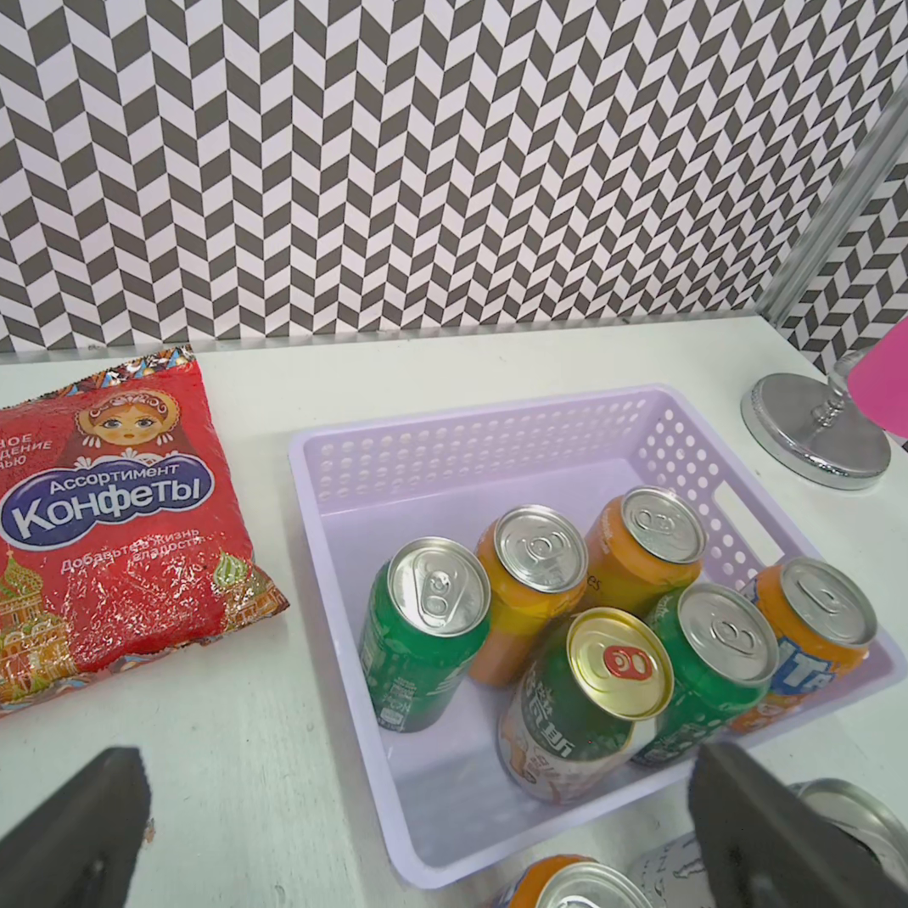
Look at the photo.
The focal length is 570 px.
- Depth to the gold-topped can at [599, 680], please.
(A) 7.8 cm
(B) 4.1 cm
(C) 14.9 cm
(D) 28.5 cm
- D
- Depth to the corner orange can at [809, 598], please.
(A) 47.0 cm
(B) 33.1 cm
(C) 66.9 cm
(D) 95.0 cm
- B
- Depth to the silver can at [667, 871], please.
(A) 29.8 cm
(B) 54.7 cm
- A
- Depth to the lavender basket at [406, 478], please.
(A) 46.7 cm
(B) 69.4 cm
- A
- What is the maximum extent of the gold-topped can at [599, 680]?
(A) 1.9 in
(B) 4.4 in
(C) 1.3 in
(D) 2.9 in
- B
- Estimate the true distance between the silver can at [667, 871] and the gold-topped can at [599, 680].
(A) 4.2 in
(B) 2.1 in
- A
